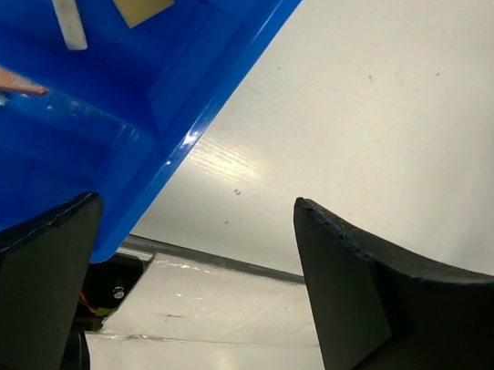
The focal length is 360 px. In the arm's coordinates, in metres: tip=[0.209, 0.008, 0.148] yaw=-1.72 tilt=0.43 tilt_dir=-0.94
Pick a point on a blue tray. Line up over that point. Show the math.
Blue tray: pixel (131, 100)
Going straight down, the gripper lands at: (144, 87)
Error right in the picture: about -0.011 m
Error up in the picture: about -0.002 m
Picture right, in the arm's axes = (cos(yaw), sin(yaw)) = (cos(-1.72), sin(-1.72)) = (-0.149, -0.989)
Picture up, in the arm's axes = (-sin(yaw), cos(yaw)) = (0.989, -0.149)
Move = error right * picture right + error up * picture up = -0.011 * (-0.149, -0.989) + (-0.002) * (0.989, -0.149) = (0.000, 0.011) m
Goal = tip + move = (0.209, 0.008) + (0.000, 0.011) = (0.209, 0.019) m
Length of the move = sqrt(0.000^2 + 0.011^2) = 0.011 m
Lined up already (within 0.02 m)? 0.011 < 0.02, so yes
